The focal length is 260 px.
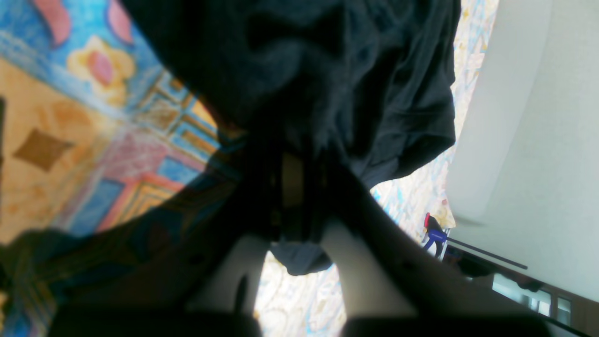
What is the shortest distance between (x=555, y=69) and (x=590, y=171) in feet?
0.656

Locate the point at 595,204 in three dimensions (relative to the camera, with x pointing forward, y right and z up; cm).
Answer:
(47.6, 56.1, -6.8)

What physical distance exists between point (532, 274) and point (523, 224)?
0.407 feet

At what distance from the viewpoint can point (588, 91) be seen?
438 millimetres

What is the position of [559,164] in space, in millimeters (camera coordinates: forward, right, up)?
(493, 505, 8)

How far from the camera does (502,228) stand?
58.6 cm

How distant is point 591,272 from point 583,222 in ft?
0.378

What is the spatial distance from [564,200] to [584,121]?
158 millimetres

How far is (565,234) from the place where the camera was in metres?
0.519

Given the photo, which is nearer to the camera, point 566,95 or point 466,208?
point 566,95

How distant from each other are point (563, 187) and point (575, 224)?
82 mm

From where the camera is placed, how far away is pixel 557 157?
49.1cm

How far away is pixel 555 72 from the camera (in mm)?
457

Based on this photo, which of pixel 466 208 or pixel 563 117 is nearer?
pixel 563 117

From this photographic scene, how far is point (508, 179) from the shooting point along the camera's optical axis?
1.808 ft

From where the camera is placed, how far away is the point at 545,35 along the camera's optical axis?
17.73 inches

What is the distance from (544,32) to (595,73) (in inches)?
4.28

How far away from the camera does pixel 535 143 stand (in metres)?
0.506

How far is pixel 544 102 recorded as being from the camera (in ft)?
1.573

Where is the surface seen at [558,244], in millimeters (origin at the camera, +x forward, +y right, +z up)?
(531, 543, -158)
